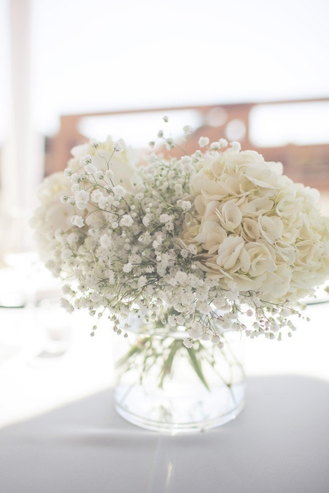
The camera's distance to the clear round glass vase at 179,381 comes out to 19.0 inches.
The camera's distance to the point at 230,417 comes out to 18.5 inches.
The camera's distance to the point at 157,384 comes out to 19.1 inches.
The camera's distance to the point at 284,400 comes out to 19.7 inches.
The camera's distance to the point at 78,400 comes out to 19.9 inches.
